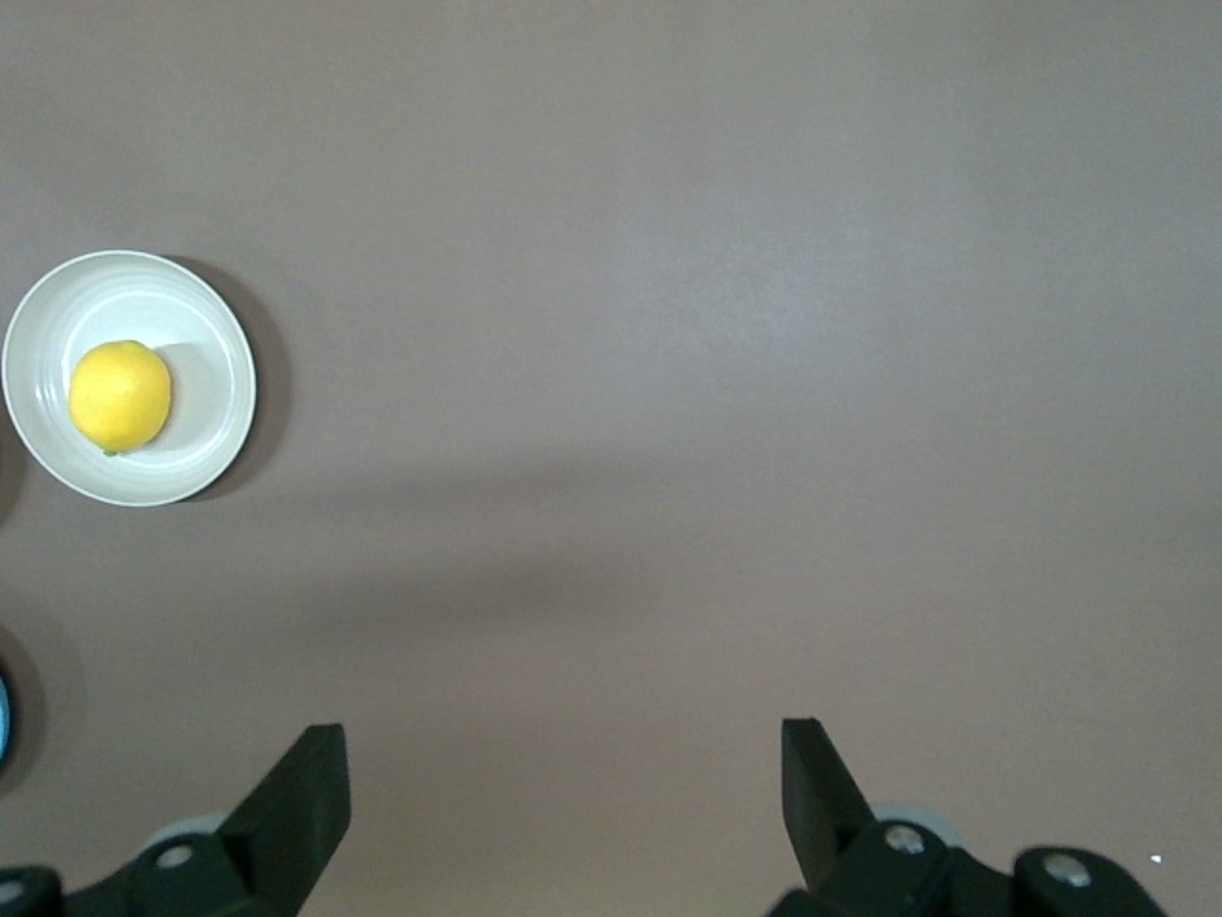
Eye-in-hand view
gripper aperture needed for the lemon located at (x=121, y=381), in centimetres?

7.5 cm

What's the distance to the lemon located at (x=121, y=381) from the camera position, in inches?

21.0 in

